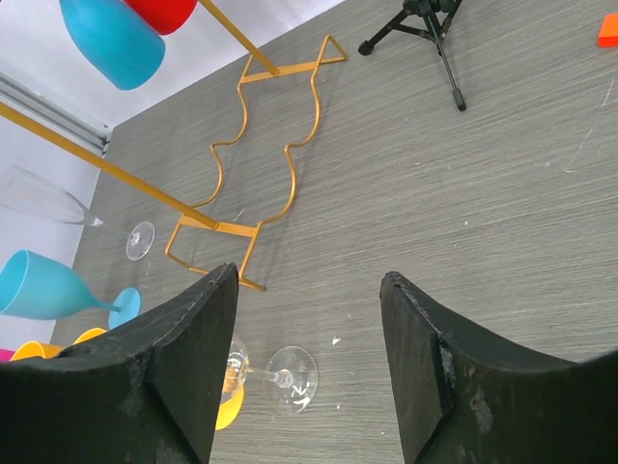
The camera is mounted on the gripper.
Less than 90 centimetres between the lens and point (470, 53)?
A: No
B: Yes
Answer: B: Yes
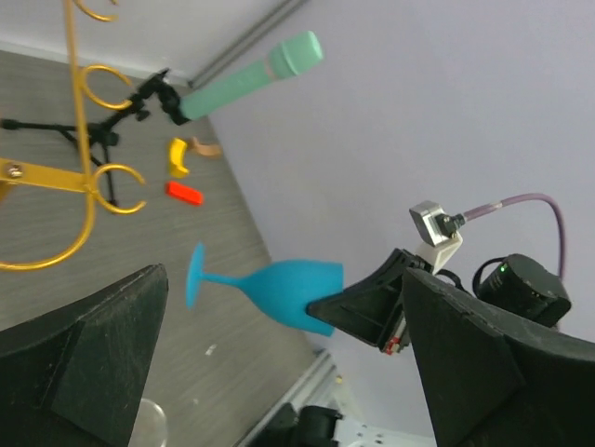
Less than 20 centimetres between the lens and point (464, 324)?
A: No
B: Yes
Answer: B: Yes
